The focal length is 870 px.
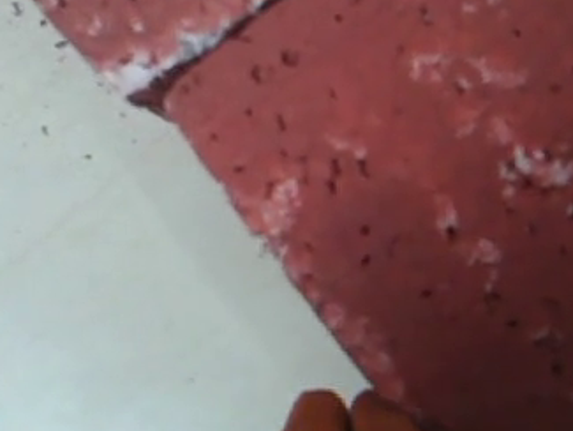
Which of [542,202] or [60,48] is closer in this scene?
[542,202]

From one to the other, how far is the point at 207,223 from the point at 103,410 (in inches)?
1.52

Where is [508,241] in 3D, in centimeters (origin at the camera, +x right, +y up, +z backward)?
(2.8, -0.3, -10.9)

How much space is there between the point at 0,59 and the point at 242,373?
7.1 cm

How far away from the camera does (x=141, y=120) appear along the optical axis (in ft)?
0.52

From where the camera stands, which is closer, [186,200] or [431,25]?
[431,25]

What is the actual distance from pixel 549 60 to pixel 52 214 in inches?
3.66

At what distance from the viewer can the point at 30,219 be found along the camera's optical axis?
0.525 feet

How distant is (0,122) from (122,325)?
0.04 meters

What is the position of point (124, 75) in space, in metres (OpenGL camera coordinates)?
(-0.020, 0.018, -0.111)

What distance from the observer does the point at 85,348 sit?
0.524 ft

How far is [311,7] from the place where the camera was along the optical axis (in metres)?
0.11

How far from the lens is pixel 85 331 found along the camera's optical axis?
0.16 m

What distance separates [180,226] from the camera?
0.520 ft

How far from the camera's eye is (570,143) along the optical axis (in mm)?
109

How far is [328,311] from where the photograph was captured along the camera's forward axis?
11.1 cm

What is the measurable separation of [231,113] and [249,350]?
0.192 feet

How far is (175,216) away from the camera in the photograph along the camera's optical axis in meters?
0.16

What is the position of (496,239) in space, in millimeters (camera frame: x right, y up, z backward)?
(27, -3, -110)

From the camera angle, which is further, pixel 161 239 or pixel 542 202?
pixel 161 239

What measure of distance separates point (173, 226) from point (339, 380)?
0.134ft
